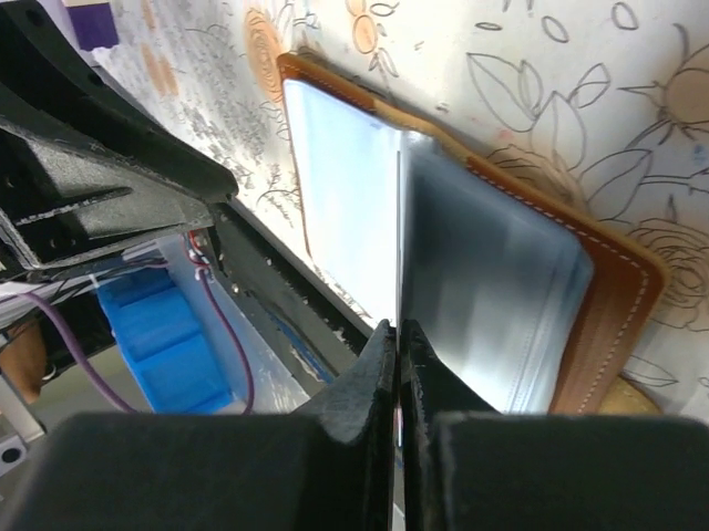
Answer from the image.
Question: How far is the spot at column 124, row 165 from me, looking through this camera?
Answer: I'd say 20.9 cm.

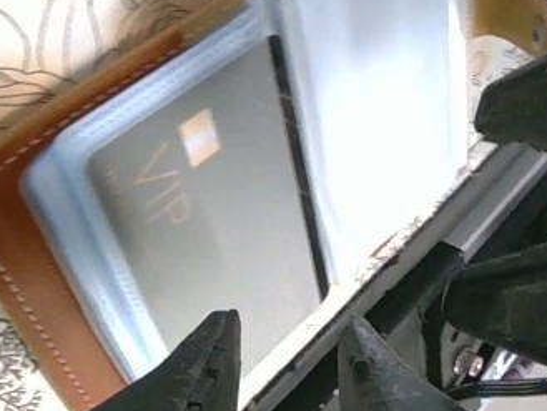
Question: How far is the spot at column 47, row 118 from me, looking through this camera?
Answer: I'd say 13.4 cm.

